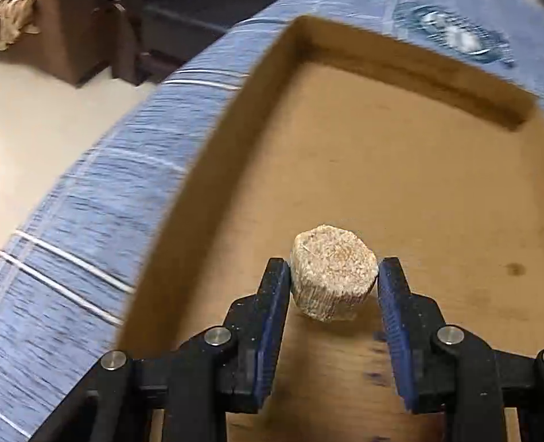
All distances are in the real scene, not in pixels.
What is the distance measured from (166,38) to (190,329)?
3.751 feet

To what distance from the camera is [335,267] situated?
11.6 centimetres

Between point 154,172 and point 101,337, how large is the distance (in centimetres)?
8.7

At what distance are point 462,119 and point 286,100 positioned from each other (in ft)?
0.445

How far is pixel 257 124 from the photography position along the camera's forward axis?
0.661ft

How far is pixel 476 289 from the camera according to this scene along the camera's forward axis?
159mm

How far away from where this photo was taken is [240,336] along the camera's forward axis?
3.41 inches

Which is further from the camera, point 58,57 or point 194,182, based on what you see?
point 58,57

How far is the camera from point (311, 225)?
6.83 inches

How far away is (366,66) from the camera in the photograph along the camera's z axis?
0.237 m

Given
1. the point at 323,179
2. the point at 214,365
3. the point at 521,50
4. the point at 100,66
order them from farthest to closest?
the point at 100,66
the point at 521,50
the point at 323,179
the point at 214,365

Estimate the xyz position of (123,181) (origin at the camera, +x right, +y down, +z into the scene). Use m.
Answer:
(-0.078, -0.018, 0.172)

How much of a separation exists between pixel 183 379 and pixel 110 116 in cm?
138.2

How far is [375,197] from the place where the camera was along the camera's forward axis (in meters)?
0.185

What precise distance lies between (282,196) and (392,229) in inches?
2.36

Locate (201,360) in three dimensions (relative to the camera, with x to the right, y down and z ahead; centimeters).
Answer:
(-1.7, 3.2, 7.7)

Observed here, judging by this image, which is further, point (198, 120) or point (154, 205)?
point (198, 120)

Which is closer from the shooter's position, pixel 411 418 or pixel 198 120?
pixel 411 418

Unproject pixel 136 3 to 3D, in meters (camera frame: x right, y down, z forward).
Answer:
(-0.508, -0.723, 0.997)

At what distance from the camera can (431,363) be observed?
7.1 cm

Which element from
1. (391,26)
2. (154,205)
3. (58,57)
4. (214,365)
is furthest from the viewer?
(58,57)

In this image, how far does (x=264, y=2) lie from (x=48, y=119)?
0.983 metres

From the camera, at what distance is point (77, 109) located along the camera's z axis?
48.99 inches
